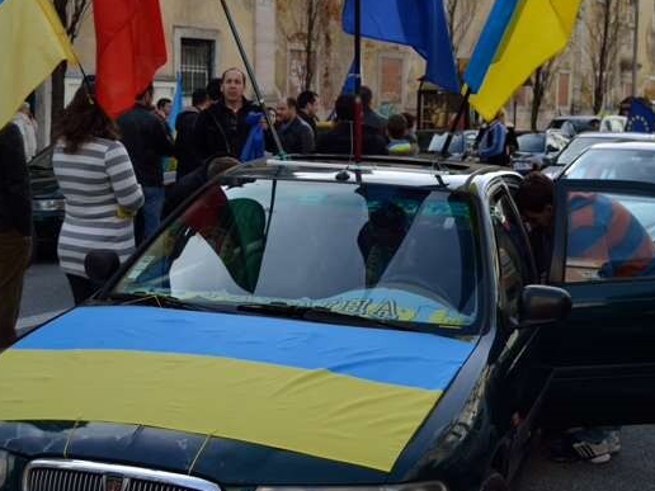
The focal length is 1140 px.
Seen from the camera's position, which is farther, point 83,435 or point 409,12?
point 409,12

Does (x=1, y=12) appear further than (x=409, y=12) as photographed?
No

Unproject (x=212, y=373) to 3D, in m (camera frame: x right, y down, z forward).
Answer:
(-0.37, 0.41, 3.66)

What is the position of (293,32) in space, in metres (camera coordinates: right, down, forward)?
(-0.84, -5.33, 28.47)

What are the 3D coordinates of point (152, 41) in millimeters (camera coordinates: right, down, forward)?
(-1008, -1181, 6615)

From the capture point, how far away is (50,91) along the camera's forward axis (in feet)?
68.6

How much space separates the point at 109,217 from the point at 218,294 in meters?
2.28

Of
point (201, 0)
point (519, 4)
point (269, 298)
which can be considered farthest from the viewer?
point (201, 0)

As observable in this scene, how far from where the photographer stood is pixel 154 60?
6.68 m

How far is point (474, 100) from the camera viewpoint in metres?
6.99

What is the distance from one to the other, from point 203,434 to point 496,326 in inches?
53.4

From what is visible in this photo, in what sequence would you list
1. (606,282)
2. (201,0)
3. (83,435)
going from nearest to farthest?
(83,435) < (606,282) < (201,0)

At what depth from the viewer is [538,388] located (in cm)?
475

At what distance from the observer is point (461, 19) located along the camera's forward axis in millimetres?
36706

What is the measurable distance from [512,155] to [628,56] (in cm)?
3441

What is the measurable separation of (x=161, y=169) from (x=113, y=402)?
7331mm

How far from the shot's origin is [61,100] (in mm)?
19684

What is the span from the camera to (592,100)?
155ft

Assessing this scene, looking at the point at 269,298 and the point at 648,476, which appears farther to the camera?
the point at 648,476

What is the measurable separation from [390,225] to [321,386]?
1.18 meters

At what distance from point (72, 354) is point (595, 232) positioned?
2.61 meters

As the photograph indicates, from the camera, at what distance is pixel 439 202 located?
4.70 m

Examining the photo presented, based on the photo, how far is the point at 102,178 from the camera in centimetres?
637
